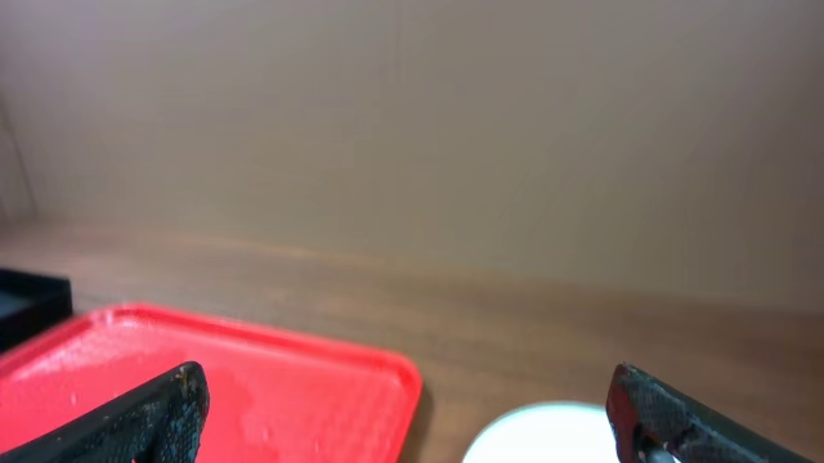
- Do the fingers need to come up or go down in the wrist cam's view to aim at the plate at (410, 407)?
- Down.
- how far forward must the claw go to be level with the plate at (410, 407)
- 20.0 cm.
